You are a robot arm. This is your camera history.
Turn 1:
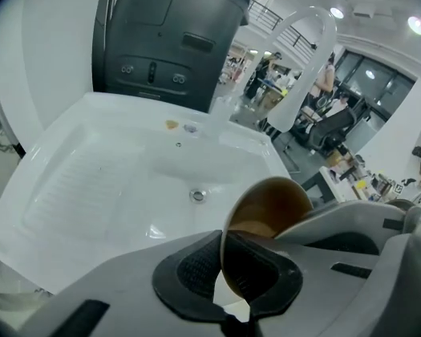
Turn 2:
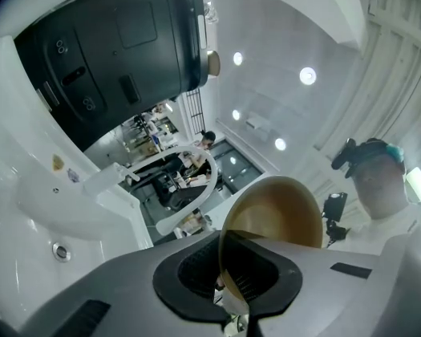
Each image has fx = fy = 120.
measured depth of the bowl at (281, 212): 5.0in.
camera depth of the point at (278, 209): 5.0in.
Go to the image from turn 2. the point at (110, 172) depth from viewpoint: 11.3in.
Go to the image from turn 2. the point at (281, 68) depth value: 107.2in.
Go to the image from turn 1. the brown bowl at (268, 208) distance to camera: 4.9in.
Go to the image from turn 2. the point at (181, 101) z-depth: 189.0in.
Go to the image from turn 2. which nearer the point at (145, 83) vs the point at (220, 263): The point at (220, 263).
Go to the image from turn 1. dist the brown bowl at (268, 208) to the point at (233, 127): 14.1in.
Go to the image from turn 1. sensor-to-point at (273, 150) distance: 17.4in.
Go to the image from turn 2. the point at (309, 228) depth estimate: 4.3in.
